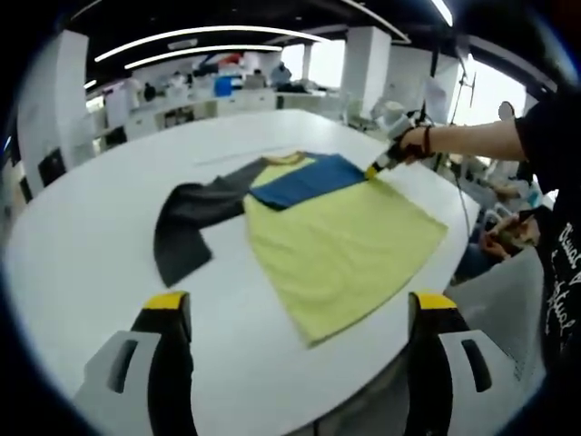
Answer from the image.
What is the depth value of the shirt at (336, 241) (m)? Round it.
0.30 metres

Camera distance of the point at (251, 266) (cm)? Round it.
25 centimetres

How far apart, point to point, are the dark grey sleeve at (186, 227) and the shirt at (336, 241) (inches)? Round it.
10 inches

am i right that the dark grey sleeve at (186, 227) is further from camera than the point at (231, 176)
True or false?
false

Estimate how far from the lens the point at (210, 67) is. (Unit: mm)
4136 millimetres

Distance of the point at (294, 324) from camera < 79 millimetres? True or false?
false

